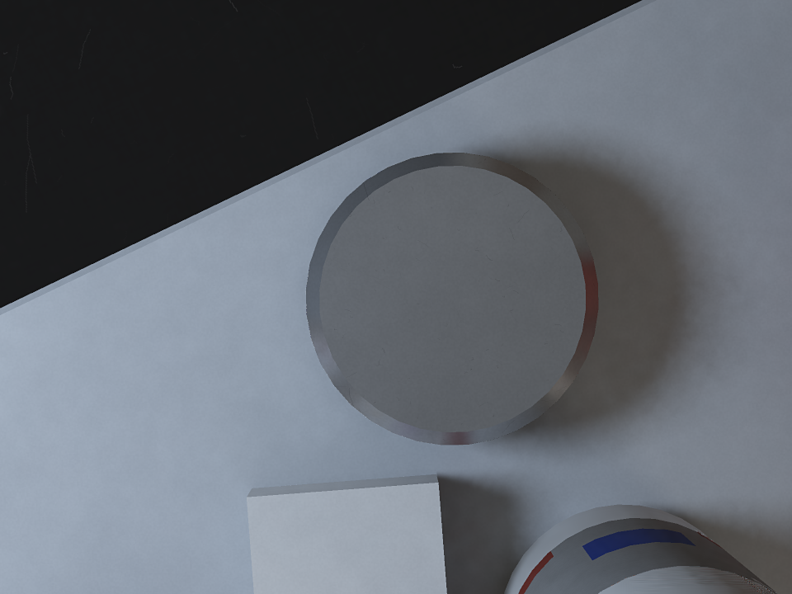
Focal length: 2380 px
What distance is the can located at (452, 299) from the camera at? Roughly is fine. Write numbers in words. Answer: Sixty-nine centimetres
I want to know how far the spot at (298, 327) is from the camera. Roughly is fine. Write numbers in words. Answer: Seventy-two centimetres
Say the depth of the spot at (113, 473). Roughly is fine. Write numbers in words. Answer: Seventy-two centimetres
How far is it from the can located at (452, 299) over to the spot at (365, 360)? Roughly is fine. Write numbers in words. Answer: Three centimetres
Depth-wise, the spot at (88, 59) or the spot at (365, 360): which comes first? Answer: The spot at (365, 360)
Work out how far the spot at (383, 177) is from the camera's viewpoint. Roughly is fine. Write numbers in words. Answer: Sixty-nine centimetres
